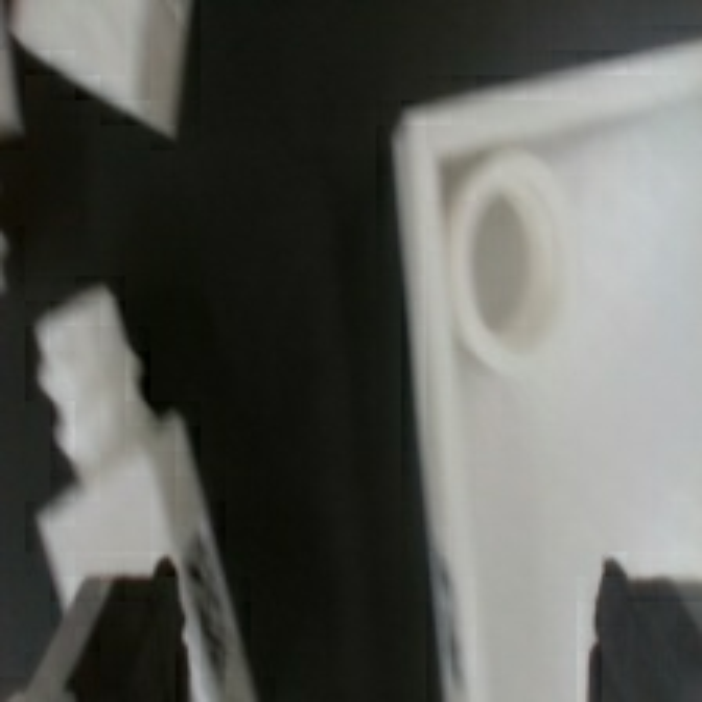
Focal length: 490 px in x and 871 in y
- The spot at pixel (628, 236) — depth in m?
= 0.161
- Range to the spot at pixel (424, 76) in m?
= 0.157
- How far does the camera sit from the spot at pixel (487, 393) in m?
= 0.162
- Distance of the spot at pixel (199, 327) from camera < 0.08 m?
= no
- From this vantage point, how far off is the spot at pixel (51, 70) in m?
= 0.152
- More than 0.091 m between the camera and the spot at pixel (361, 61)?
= yes
